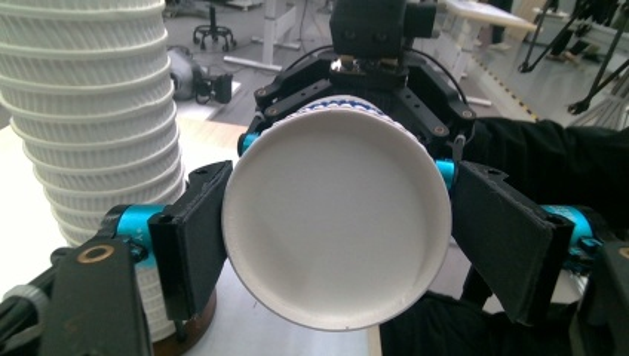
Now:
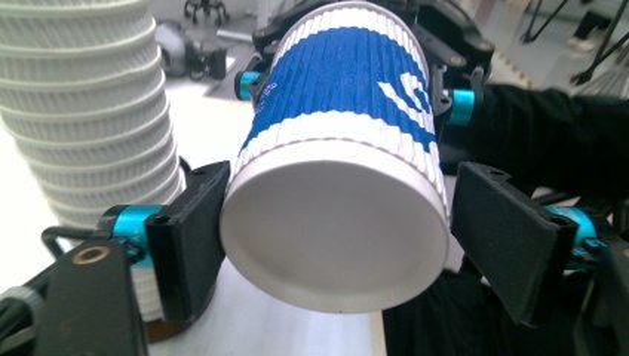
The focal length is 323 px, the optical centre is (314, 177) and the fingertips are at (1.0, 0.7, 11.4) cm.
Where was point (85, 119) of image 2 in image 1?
[102, 148]
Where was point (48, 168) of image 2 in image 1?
[63, 192]
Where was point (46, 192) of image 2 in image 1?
[59, 214]
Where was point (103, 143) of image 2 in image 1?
[116, 169]
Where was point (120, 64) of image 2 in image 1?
[138, 98]
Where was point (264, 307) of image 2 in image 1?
[264, 329]
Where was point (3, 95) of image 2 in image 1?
[30, 126]
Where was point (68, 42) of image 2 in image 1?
[93, 80]
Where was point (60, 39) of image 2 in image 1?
[86, 78]
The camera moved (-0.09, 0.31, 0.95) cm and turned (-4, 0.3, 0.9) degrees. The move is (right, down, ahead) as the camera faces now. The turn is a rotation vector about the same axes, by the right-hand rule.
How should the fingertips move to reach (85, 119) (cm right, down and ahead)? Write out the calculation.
Same point in image 1: (102, 148)
Lens distortion: small
Corrected for the turn = (102, 148) rotated by (4, -0.3, -0.9) degrees = (97, 128)
Shift in x = 97 − 85 = 12 px
Pixels from centre = 97 − 314 = -217 px
Depth = (focal length × move right − pixels from centre × move ahead) ÷ shift = (323 × (-0.09) − (-217) × 0.95) ÷ 12 = (-29.07 − (-206.15)) ÷ 12 = 177.08 ÷ 12 = 14.8 cm
Right of the camera = (x − centre x) × depth ÷ focal length = (85 − 314) × 14.8 ÷ 323 = -10.5 cm
Down from the camera = (y − centre y) × depth ÷ focal length = (119 − 177) × 14.8 ÷ 323 = -2.7 cm
Offset = (right, down, depth) − fingertips = (-10.5, -2.7, 14.8) − (1.0, 0.7, 11.4) = (-11.5, -3.4, 3.4) cm
Would the fingertips close on that exact spot? no
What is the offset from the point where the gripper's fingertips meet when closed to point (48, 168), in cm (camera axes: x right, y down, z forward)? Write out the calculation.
Same point in image 1: (63, 192)
Lens distortion: small
Corrected for the turn = (63, 192) rotated by (4, -0.3, -0.9) degrees = (61, 173)
Shift in x = 61 − 48 = 13 px
Pixels from centre = 61 − 314 = -253 px
Depth = (focal length × move right − pixels from centre × move ahead) ÷ shift = (323 × (-0.09) − (-253) × 0.95) ÷ 13 = (-29.07 − (-240.35)) ÷ 13 = 211.28 ÷ 13 = 16.3 cm
Right of the camera ≈ -13.6 cm
Down from the camera ≈ -0.5 cm
Offset = (right, down, depth) − fingertips = (-13.6, -0.5, 16.3) − (1.0, 0.7, 11.4) = (-14.6, -1.2, 4.9) cm
Would the fingertips close on that exact spot? no
